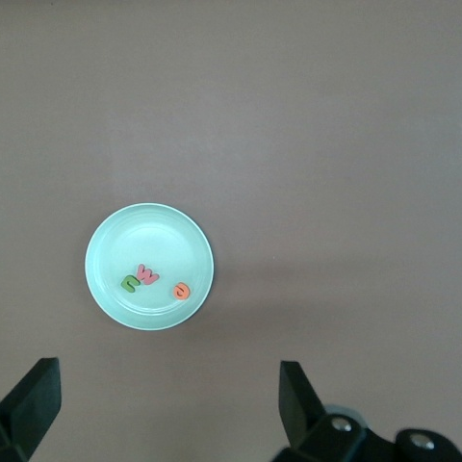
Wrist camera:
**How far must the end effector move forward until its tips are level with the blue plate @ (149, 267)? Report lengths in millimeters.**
429 mm

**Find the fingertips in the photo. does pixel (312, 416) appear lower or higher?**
lower

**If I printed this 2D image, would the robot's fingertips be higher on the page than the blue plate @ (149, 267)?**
no

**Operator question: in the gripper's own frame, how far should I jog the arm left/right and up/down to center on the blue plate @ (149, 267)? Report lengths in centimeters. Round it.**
left: 6 cm, down: 5 cm

